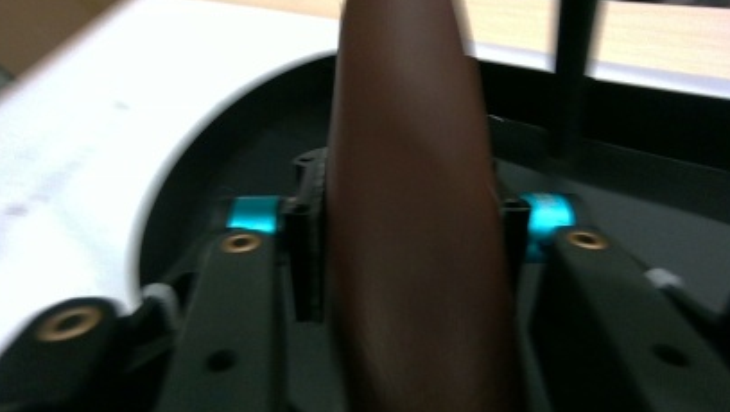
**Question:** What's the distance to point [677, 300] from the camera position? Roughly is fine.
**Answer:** The camera is separated from point [677, 300] by 0.07 meters.

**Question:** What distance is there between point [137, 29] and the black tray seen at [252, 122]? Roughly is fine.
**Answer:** The black tray seen at [252, 122] lies at a distance from point [137, 29] of about 0.29 meters.

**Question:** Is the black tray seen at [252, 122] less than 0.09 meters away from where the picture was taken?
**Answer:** no

